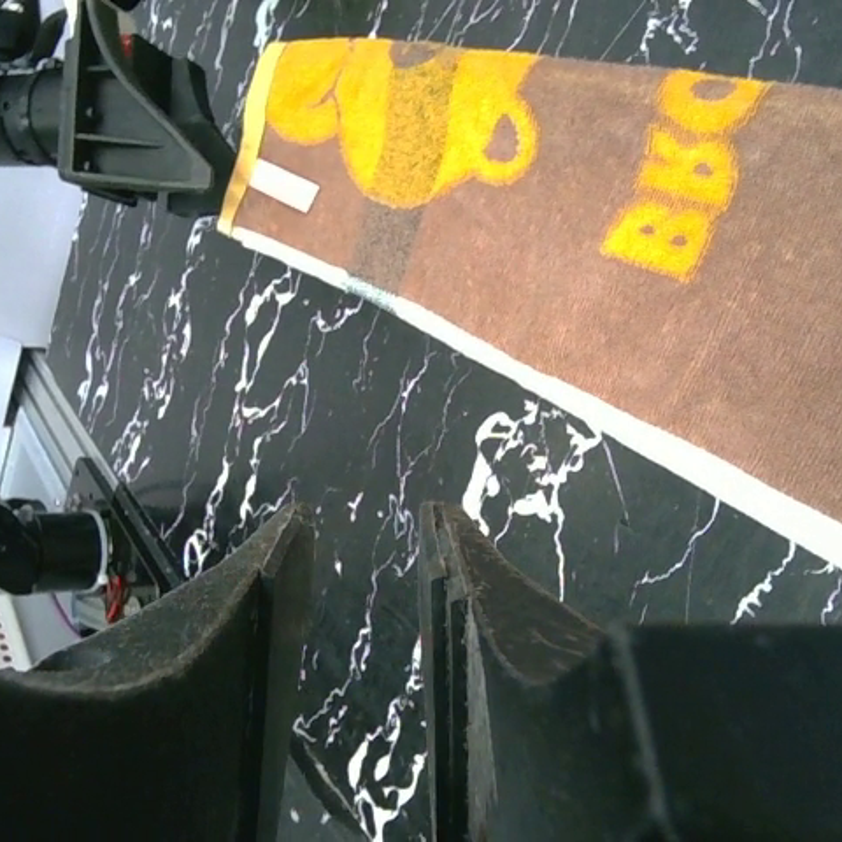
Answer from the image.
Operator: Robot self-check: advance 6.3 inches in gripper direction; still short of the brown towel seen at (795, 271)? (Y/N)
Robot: N.
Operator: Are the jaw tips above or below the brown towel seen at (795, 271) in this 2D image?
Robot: Below.
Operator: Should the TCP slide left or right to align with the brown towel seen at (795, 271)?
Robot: right
